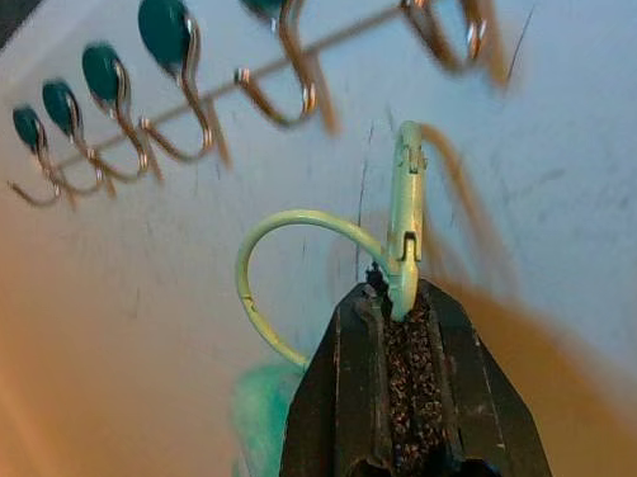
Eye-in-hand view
**Question:** Not the pixel distance, the real one: how far is the spot at (534, 36) from the spot at (613, 345)?
**Answer:** 57 millimetres.

**Question:** How much further away from here is the spot at (138, 83) than the pale green clip @ (406, 217)?
**Answer:** 73 millimetres.

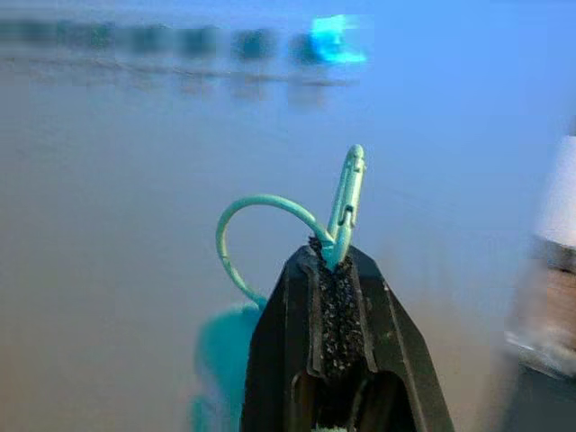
**Question:** Not the pixel distance, the real one: how far is the spot at (385, 401) from the spot at (263, 382)?
**Answer:** 22 millimetres.

